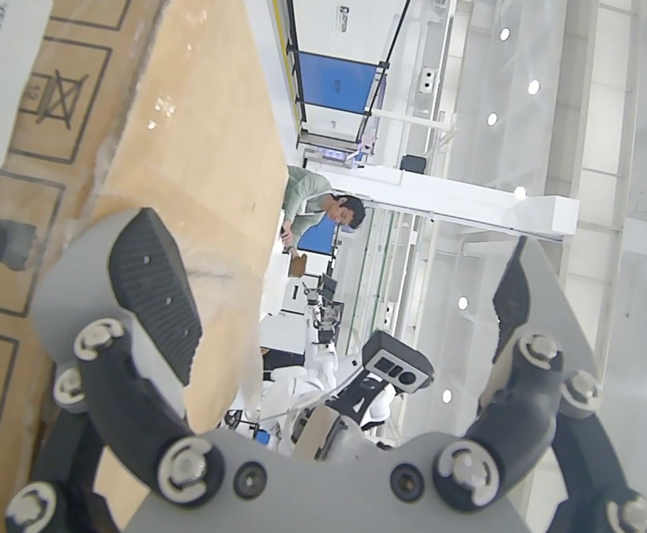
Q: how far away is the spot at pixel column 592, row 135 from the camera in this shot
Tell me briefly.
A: Close to 173.9 inches.
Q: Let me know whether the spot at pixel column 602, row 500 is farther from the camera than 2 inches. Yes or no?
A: Yes
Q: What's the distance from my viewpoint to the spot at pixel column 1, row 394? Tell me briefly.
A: Around 3.4 inches.
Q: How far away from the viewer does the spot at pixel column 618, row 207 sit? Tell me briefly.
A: Approximately 178.9 inches.
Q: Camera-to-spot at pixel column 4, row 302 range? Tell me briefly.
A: Somewhere near 3.4 inches.
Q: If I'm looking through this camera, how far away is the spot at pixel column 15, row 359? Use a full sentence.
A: The camera is 3.4 inches from the spot at pixel column 15, row 359.
